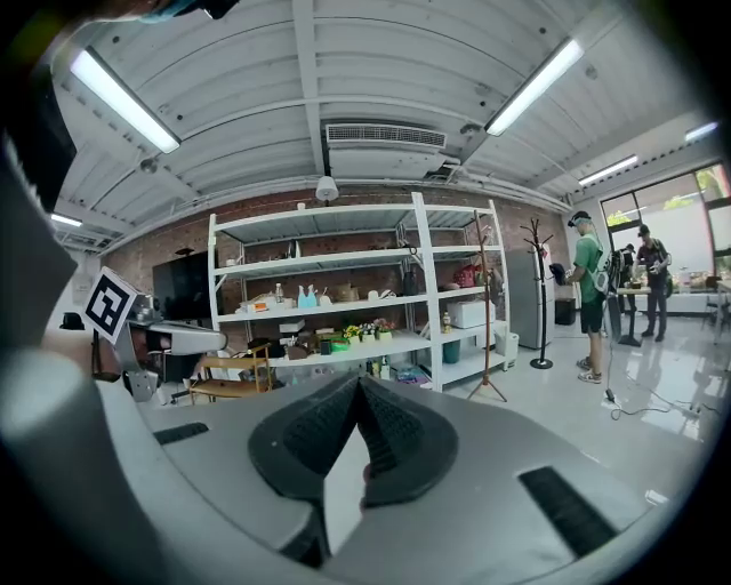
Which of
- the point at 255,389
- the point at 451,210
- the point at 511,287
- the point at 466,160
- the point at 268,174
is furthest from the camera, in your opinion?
the point at 511,287

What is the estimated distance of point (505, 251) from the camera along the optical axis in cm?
218.2

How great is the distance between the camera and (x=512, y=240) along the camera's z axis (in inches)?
91.98

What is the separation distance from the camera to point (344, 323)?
1757 millimetres

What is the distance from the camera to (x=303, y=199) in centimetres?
195.7

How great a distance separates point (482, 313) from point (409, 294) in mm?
888

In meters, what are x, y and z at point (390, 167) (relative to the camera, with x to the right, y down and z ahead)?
(0.324, -1.461, 1.754)

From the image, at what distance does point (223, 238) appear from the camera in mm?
1832

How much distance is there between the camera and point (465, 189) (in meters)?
2.157

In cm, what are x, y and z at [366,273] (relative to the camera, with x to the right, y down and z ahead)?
(4.4, -21.9, 203.8)

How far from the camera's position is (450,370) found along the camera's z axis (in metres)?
1.615

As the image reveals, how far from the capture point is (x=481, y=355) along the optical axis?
1.789 metres

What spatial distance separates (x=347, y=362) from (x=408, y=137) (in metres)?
2.545

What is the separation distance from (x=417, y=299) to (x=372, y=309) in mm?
718

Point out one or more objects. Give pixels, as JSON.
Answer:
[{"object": "ceiling lights", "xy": [120, 102]}]

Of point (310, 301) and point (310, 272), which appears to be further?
point (310, 272)

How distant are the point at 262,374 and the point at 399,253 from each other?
5.569 feet

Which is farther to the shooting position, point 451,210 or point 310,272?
point 310,272
